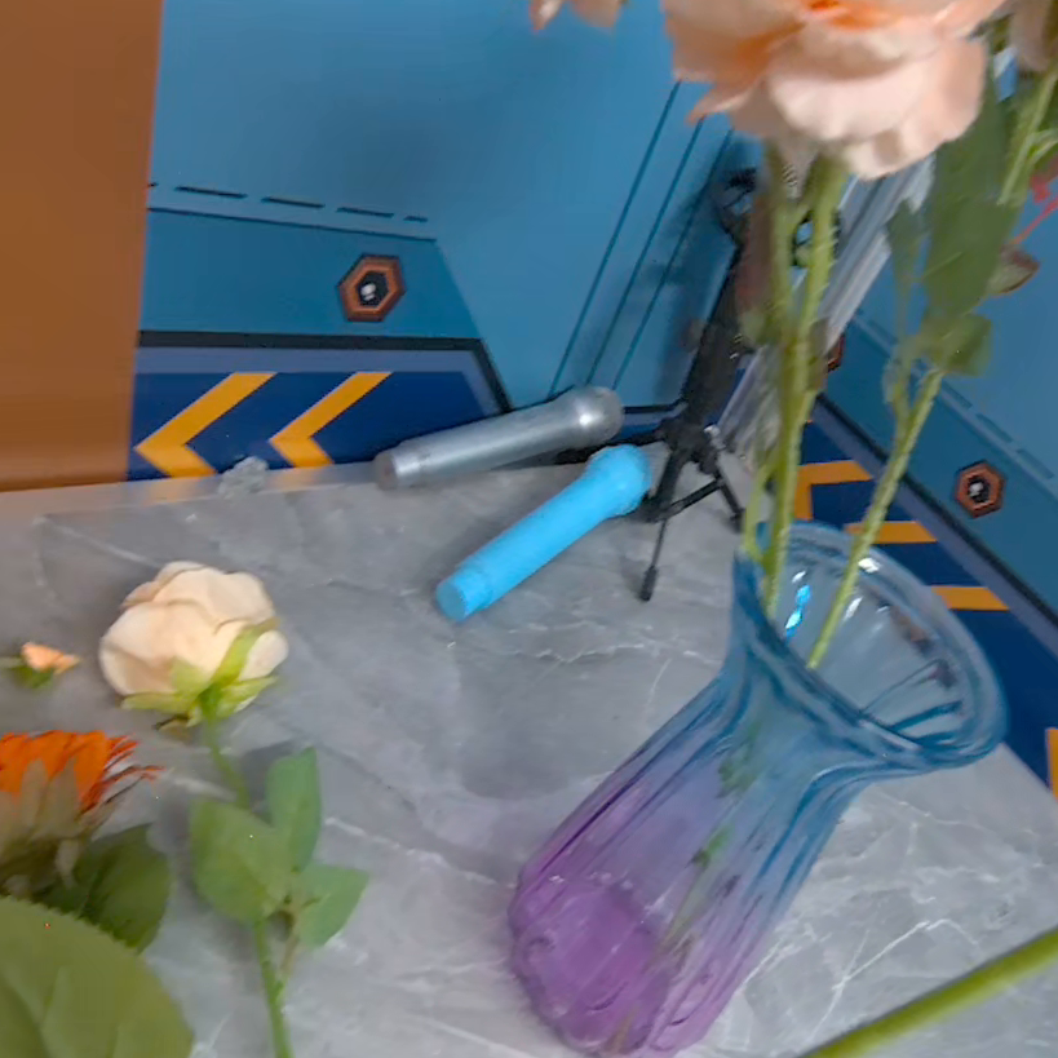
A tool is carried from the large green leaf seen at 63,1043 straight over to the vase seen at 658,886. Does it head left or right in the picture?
right

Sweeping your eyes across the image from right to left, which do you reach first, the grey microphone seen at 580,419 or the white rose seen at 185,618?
the grey microphone

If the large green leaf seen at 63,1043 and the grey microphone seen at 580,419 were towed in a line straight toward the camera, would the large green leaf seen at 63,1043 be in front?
yes

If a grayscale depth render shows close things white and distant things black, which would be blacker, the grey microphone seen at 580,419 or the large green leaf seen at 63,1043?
the grey microphone

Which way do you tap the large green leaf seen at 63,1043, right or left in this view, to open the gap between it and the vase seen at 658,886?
left

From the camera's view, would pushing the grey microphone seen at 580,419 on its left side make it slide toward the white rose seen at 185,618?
no

